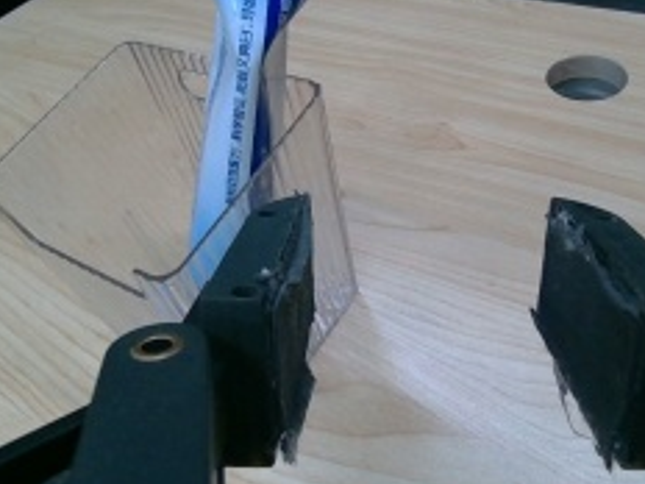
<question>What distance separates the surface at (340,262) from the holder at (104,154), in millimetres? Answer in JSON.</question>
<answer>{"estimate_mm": 115}</answer>
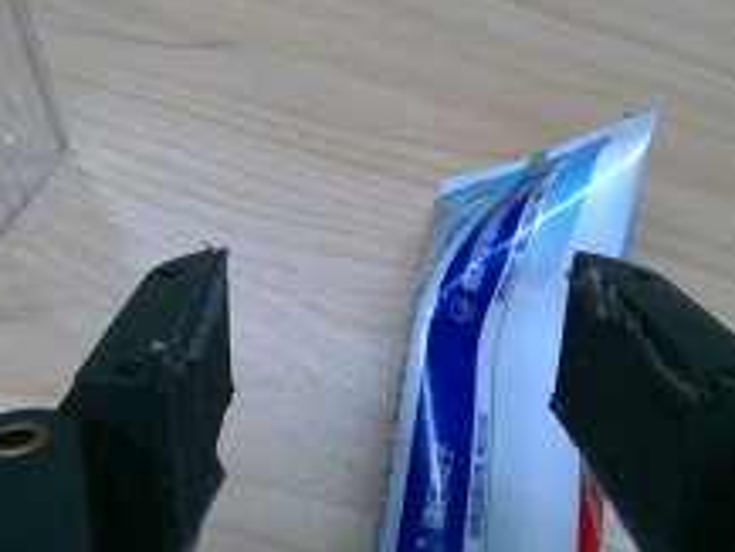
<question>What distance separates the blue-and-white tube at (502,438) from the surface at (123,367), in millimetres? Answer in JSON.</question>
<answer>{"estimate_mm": 80}</answer>
